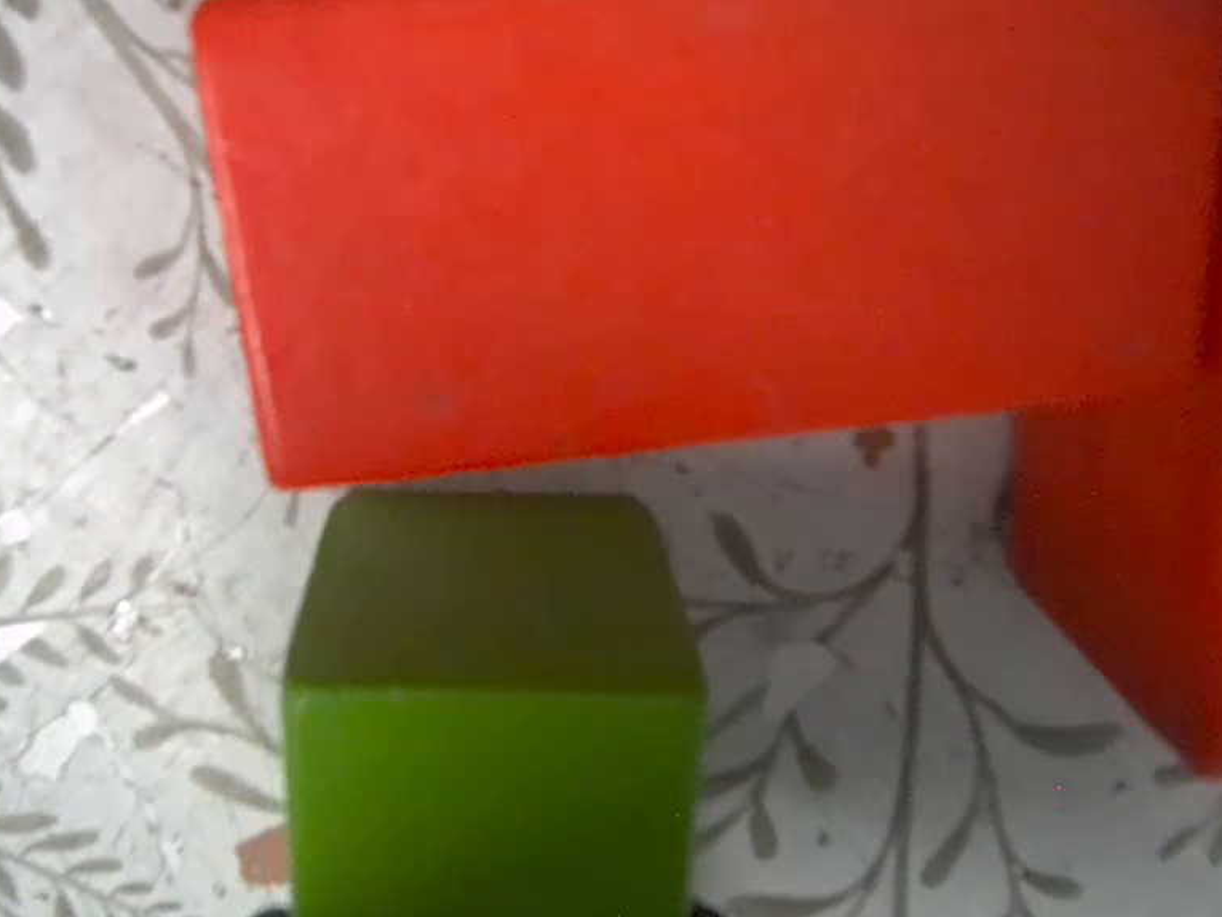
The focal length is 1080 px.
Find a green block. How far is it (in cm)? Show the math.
Pixel: (494, 665)
Opposite edges: (294, 912), (686, 912)
Size in the image = 686 − 294 = 392 px
Actual size ≈ 2.7 cm
Distance = focal length × actual size ÷ size in the image = 1080 × 2.7 ÷ 392 = 7.4 cm
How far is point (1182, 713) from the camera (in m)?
0.079
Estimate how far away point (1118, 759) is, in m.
0.111
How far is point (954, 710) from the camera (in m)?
0.109
